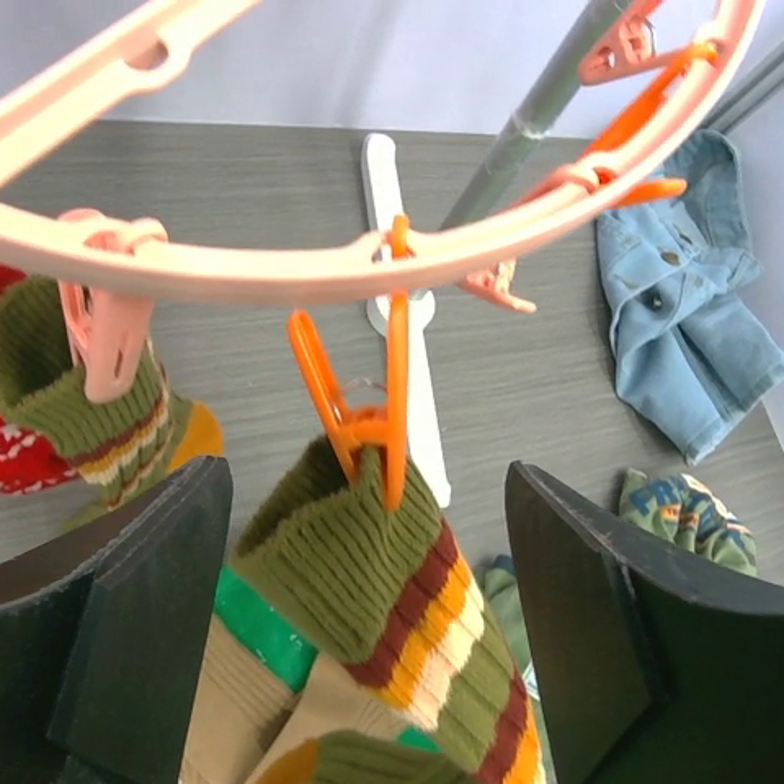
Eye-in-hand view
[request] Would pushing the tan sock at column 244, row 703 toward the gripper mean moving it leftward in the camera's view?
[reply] no
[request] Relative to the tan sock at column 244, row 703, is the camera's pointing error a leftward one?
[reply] no
